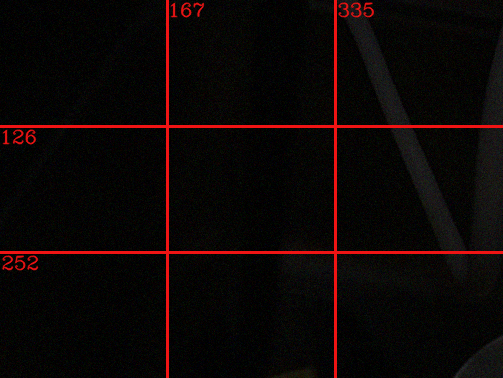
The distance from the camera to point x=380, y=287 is 392 mm.
